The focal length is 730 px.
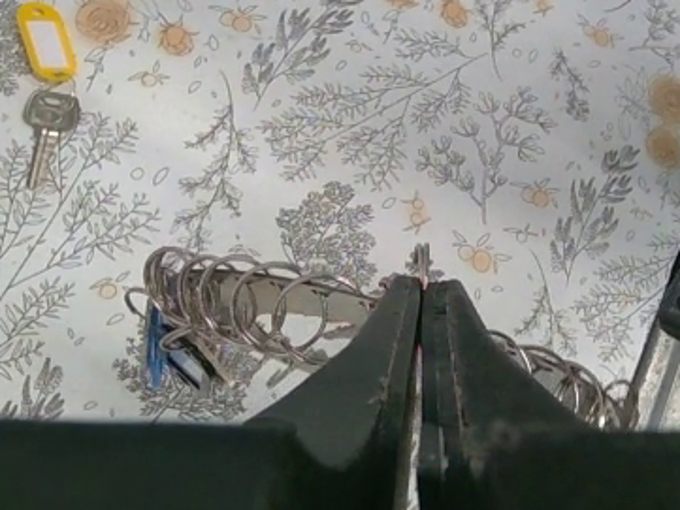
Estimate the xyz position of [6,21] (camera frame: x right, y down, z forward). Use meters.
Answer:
(-0.173, -0.123, 0.398)

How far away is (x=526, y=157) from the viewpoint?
0.433 metres

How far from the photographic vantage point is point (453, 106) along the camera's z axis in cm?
43.5

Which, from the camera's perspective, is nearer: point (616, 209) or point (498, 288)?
point (498, 288)

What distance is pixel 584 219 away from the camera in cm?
42.7

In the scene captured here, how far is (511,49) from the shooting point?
457mm

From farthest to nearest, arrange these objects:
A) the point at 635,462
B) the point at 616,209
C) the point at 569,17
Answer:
the point at 569,17 → the point at 616,209 → the point at 635,462

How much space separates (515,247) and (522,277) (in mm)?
18

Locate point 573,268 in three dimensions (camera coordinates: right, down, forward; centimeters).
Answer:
(13.6, 0.8, 41.5)

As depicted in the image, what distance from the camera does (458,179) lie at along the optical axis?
0.419m

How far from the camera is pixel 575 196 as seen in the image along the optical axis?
431 mm

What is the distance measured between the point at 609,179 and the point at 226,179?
0.759ft

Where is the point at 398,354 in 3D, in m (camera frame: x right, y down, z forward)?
(0.008, 0.014, 0.101)

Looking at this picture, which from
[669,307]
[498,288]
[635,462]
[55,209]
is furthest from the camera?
[498,288]

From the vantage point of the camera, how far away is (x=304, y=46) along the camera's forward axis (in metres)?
0.428

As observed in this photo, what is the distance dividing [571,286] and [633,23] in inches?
8.29

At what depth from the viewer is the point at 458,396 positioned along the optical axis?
0.086 metres

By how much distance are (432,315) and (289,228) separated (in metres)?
0.275

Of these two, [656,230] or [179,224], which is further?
[656,230]

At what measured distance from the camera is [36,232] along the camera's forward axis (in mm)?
366

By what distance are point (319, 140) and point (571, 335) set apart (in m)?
0.179

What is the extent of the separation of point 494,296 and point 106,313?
0.647 ft

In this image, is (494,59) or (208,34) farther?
(494,59)
